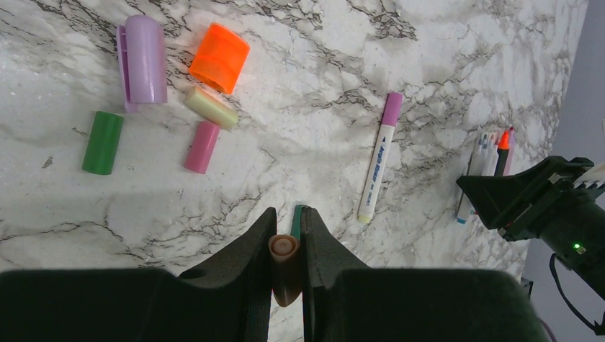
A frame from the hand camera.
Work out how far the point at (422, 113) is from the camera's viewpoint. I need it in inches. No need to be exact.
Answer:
13
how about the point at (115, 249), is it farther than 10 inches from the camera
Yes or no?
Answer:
No.
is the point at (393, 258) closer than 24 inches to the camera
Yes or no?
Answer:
Yes.
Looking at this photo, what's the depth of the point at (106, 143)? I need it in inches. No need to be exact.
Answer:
6
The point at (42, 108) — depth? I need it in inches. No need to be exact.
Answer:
6
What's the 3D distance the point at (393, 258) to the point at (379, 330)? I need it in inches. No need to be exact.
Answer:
14
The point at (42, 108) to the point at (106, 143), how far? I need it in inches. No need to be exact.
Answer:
1
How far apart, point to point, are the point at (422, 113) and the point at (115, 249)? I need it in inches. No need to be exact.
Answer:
12
